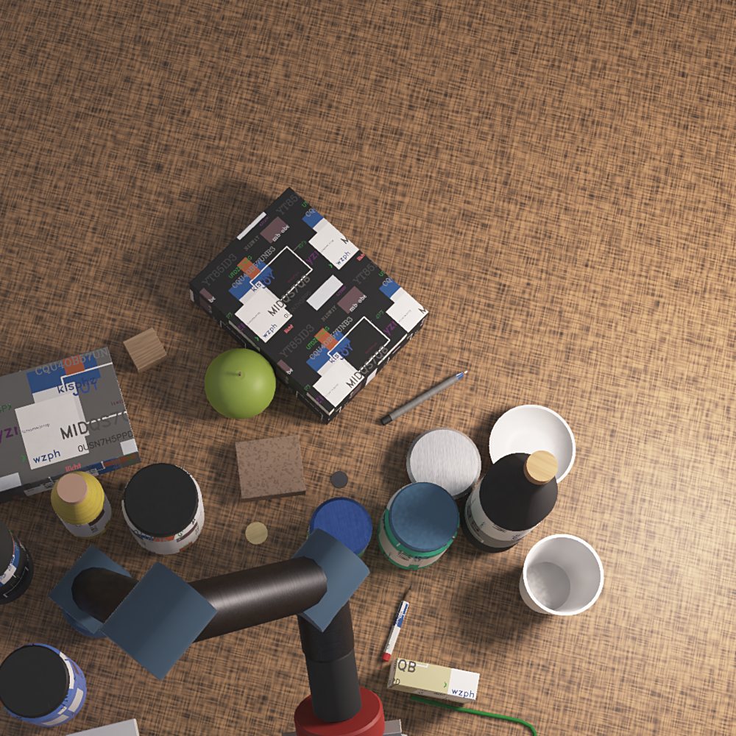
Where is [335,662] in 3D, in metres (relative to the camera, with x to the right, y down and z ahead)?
(-0.029, 0.265, 1.363)

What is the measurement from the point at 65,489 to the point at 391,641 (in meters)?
0.40

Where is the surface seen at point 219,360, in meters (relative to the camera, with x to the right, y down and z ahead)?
(-0.165, -0.009, 1.688)

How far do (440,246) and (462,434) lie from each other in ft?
0.79

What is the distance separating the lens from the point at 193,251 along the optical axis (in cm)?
178.6

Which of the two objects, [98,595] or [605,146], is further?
[605,146]

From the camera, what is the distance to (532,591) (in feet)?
5.59

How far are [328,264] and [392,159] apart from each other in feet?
0.62

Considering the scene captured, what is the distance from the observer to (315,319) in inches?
67.37

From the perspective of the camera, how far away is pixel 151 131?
182.2 centimetres

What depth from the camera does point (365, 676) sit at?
166.9 cm

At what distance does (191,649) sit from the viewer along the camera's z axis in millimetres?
1662

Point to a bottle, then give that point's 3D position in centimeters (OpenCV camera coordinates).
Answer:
(82, 505), at (-29.5, 14.1, 156.0)

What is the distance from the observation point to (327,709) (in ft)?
4.54

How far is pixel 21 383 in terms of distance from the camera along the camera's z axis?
166.8 centimetres

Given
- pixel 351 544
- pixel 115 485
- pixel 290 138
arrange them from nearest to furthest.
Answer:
1. pixel 351 544
2. pixel 115 485
3. pixel 290 138

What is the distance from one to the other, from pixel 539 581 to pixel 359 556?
0.744ft

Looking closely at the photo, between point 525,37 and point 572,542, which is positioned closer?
point 572,542
